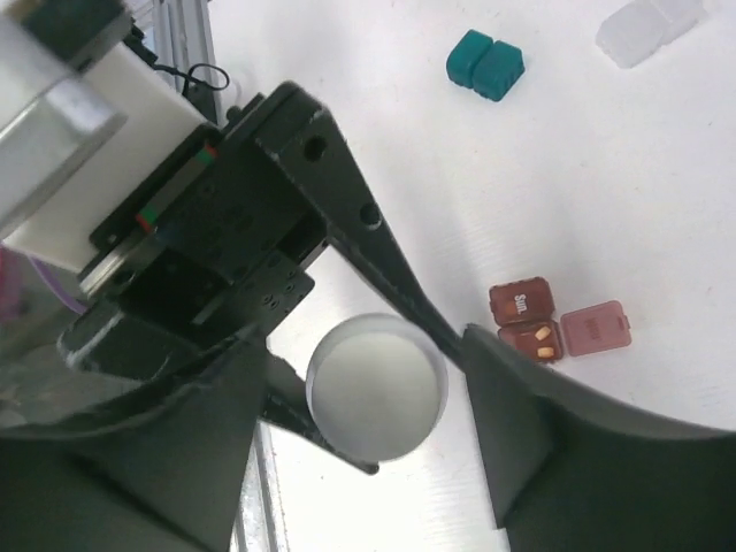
### What depth does the camera see the dark red container at 529,315 at, in centimeters?
29.8cm

### Which is the closer of the two, the spot at pixel 151,314 or the spot at pixel 284,404?
the spot at pixel 151,314

### From the camera's point of view, is the spot at pixel 323,85 or the spot at pixel 460,500 farther away?
the spot at pixel 323,85

### Please determine how far apart the spot at pixel 698,197 and the spot at pixel 285,131 are. Answer in centimeters.
30.2cm

